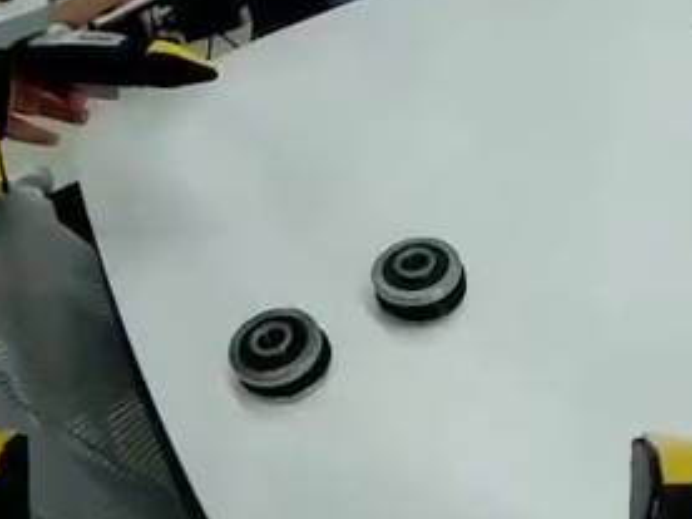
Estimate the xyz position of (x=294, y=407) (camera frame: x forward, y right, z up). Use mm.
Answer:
(221, -21, -63)

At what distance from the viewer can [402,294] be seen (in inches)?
9.27

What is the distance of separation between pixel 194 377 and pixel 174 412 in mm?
21

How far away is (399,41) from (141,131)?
0.289 m

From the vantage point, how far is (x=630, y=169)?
0.938 feet

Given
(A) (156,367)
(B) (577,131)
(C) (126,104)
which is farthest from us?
(C) (126,104)

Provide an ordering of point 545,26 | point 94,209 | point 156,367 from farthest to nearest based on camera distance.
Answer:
point 545,26
point 94,209
point 156,367

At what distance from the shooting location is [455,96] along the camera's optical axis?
0.405m

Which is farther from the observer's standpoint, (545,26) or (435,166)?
(545,26)

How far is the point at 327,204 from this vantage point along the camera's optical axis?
330 mm

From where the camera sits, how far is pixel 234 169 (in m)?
0.394

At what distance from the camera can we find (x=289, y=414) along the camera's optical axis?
219mm

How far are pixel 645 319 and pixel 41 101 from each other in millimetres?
377

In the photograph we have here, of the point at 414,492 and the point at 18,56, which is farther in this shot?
the point at 18,56

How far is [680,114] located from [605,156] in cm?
8.7

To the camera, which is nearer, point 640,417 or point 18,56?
point 640,417

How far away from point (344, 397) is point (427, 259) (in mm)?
74

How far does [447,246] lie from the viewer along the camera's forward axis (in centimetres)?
24.9

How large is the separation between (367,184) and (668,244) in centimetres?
18.6

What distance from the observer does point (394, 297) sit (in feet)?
0.775

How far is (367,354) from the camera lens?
0.236 metres

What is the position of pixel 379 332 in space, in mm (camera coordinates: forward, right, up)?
(243, 16, -33)

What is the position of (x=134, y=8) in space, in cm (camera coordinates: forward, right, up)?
(61.0, -28.0, 32.8)
